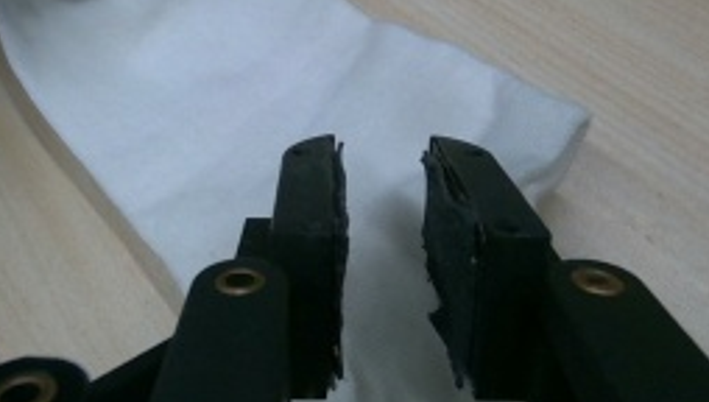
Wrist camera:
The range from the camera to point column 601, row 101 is 0.15 m.
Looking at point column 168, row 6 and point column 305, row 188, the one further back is point column 168, row 6.
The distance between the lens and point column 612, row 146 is 0.14 m.
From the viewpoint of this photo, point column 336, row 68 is 0.16 m away.
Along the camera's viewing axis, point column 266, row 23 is 0.17 m out.
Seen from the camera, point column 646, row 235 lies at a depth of 0.13 m.
